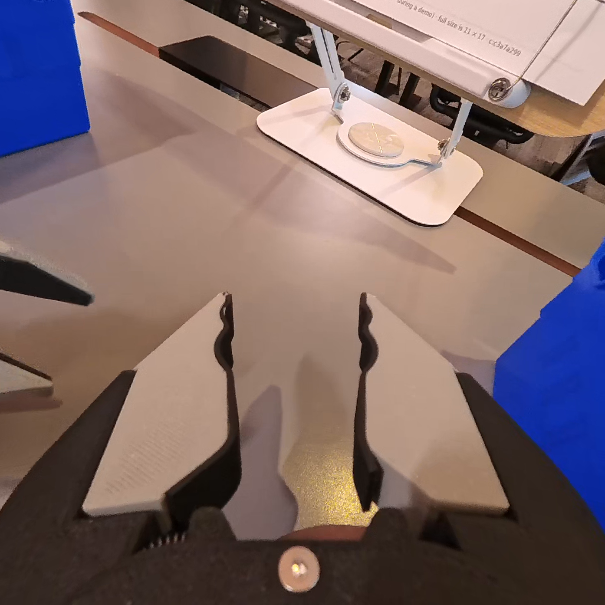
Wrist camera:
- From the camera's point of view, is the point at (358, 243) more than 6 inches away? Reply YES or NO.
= YES
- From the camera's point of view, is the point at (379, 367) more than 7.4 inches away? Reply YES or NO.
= NO
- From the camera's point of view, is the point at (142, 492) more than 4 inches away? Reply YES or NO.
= NO
